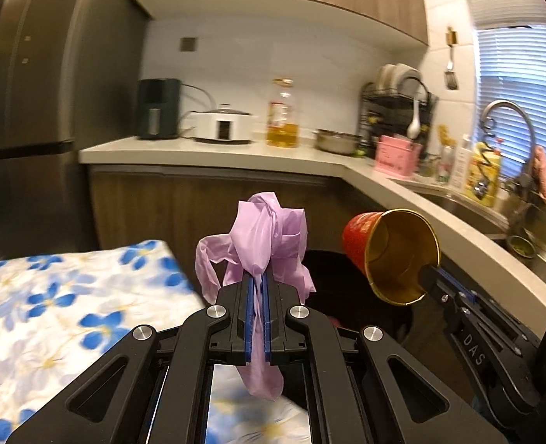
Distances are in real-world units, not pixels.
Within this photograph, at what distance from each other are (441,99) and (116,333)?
1447 millimetres

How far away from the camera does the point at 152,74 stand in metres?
1.02

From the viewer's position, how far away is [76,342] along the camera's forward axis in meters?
0.20

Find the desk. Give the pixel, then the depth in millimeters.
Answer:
[222,151], 750 millimeters

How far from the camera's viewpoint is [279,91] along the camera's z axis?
39.52 inches

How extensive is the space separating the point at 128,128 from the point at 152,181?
0.55 metres

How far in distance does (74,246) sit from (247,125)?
0.90 meters

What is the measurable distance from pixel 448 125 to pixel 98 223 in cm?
163.6

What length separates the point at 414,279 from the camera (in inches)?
6.57

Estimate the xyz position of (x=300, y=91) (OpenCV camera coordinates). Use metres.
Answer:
(0.168, -0.734, 1.193)

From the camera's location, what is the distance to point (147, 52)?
0.95 metres

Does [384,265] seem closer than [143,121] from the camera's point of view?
Yes

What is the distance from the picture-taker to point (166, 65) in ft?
3.34

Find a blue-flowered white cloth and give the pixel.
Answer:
(47,291)

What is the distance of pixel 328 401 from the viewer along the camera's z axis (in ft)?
0.15

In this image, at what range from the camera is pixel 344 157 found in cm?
104.7

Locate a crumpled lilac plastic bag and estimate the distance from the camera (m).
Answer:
(261, 232), 0.119 m

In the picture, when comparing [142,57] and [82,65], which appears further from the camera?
[142,57]

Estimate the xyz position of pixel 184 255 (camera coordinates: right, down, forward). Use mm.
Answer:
(-348, 136, 890)

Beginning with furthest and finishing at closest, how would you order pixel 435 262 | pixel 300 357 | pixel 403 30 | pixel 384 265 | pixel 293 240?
pixel 403 30 > pixel 384 265 > pixel 435 262 > pixel 293 240 > pixel 300 357
